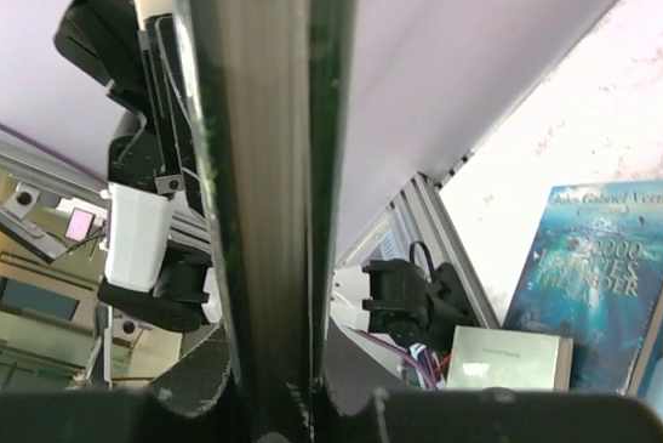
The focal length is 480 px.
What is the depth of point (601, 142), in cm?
52.7
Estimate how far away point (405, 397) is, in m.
0.038
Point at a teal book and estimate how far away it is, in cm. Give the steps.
Pixel: (596, 283)
Opposite edges: (572, 366), (638, 182)
Apparent span = √((638 − 572)² + (366 − 182)²) = 195 px
Actual span ≈ 18.2 cm
Depth = focal length × actual span ÷ apparent span = 480 × 18.2 ÷ 195 = 44.8 cm
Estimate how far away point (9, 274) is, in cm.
498.6
